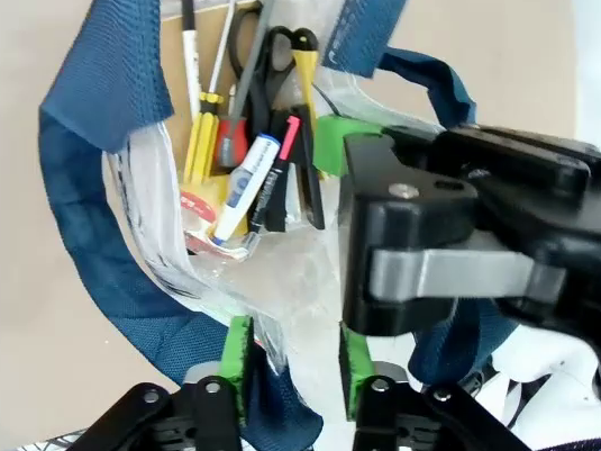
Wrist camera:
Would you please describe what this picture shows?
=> A clear bag with blue fabric trim holds assorted tools and stationery, with black robotic grippers that have green pads in front of it.
How far back from the lens is point x=446, y=413?
=> approximately 3.5 inches
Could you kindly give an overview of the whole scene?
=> An open, see-through bag with blue trim and straps lies on a beige surface, with scissors, markers and yellow-handled tools inside. Black gripper parts with green pads reach in from the bottom and right. Some white and black items are partly visible at the lower right.
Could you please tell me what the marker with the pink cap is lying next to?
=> A white and blue marker; the cap beside it is pinkish-red.
Can you tell how far the point at x=208, y=42 is from the camera?
=> approximately 13.0 inches
